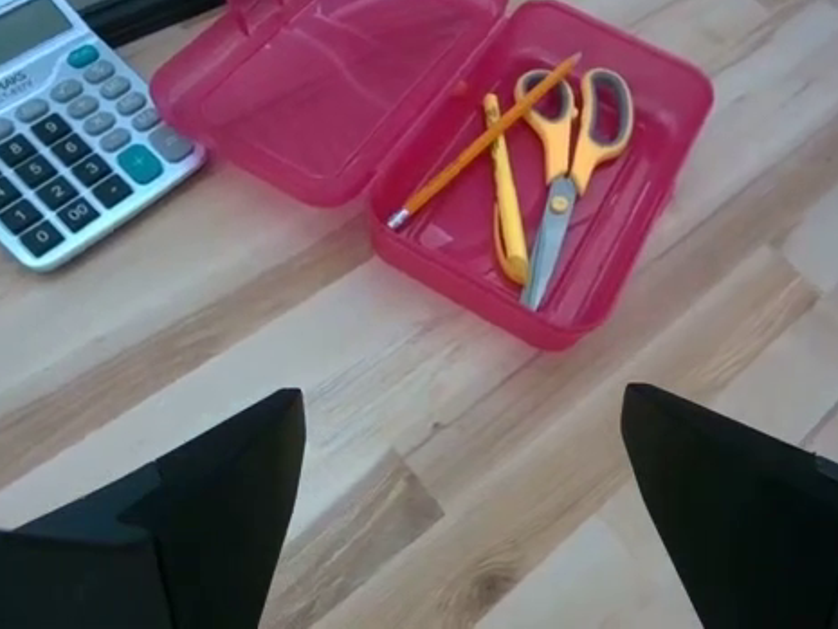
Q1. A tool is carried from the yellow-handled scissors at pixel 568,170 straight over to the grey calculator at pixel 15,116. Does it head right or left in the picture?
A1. left

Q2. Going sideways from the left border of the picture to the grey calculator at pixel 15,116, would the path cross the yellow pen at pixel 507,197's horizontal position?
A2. no

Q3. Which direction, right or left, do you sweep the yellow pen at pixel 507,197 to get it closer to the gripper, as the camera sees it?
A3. left

